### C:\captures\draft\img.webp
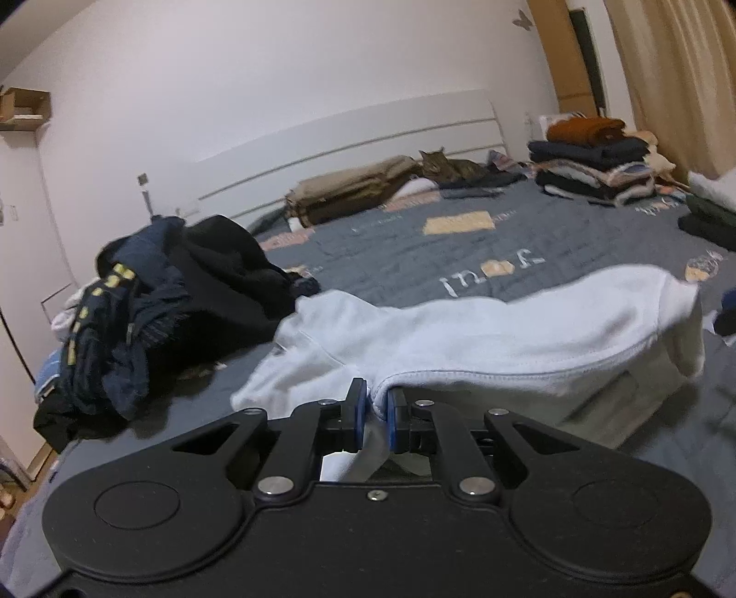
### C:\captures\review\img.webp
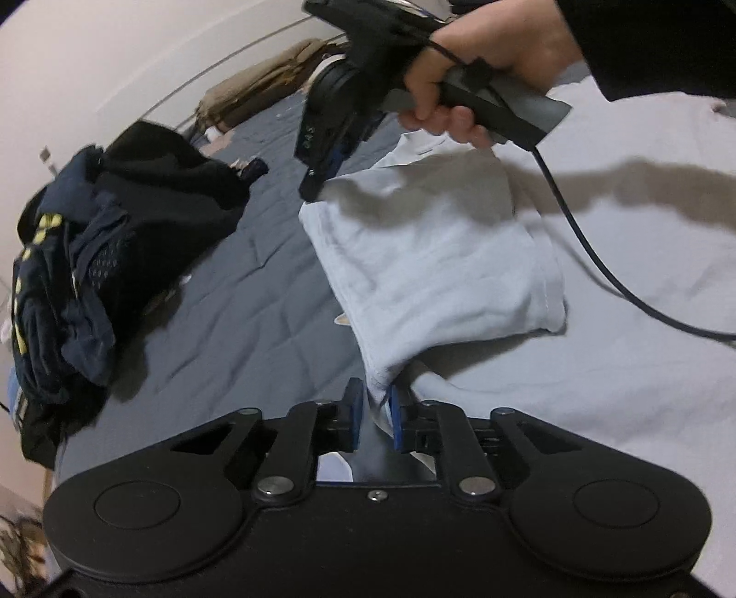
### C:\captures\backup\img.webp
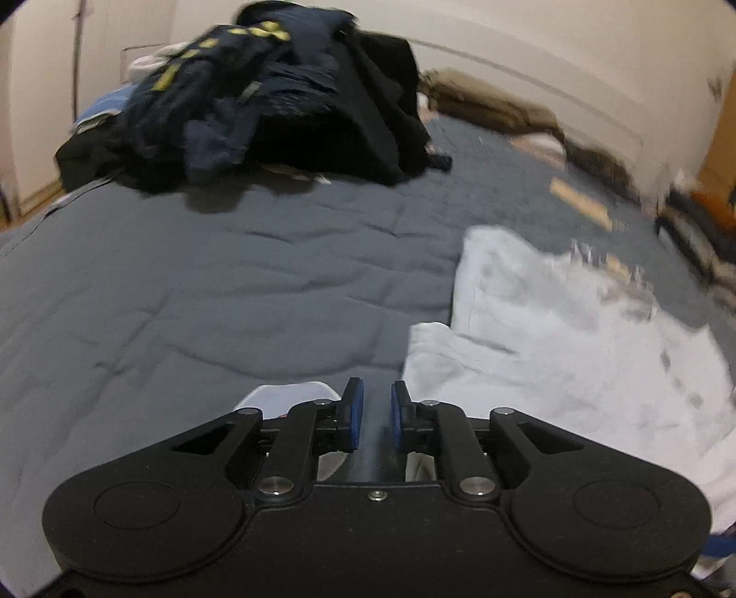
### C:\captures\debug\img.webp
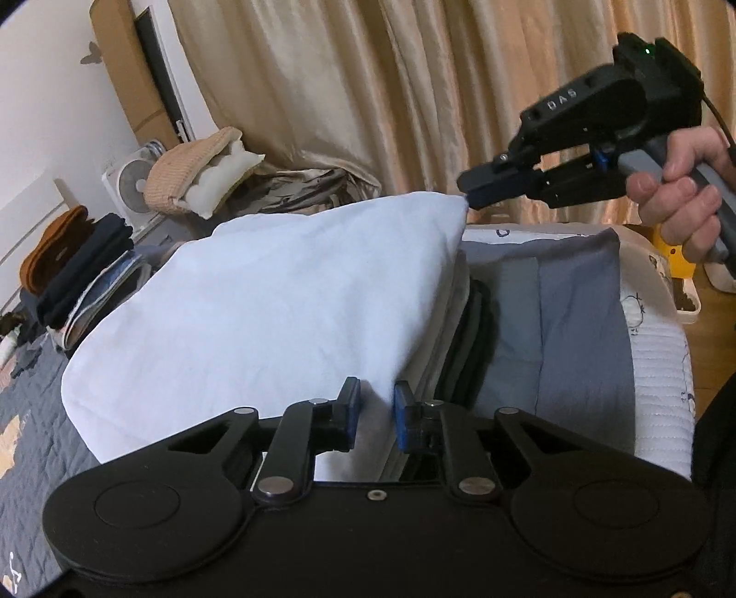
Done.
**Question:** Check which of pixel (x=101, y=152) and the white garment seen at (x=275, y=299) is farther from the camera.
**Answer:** pixel (x=101, y=152)

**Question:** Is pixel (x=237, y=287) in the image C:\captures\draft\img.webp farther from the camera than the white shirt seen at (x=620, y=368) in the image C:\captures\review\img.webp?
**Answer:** yes

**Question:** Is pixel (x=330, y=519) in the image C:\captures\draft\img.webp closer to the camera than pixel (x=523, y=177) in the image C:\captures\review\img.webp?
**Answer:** yes

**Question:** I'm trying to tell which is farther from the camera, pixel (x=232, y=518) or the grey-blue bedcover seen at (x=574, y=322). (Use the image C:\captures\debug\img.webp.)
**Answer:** grey-blue bedcover seen at (x=574, y=322)

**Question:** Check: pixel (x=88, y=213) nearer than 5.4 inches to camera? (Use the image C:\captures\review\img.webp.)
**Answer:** no

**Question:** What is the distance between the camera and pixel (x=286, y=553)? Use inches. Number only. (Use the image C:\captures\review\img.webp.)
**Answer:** 1.7

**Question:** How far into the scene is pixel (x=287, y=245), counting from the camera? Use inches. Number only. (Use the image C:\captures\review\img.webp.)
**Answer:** 13.8

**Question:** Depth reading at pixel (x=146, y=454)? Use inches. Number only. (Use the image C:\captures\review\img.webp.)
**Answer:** 2.4

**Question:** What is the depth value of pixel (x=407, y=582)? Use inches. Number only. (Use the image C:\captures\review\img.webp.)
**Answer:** 1.5

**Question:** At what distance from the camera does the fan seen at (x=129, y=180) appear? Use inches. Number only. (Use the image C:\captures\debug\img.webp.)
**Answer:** 45.2

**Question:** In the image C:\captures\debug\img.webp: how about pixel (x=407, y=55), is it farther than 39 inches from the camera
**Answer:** no

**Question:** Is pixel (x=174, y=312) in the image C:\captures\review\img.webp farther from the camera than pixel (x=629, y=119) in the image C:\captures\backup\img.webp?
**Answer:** no

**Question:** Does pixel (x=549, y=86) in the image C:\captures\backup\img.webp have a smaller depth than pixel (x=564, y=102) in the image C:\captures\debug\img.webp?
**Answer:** no

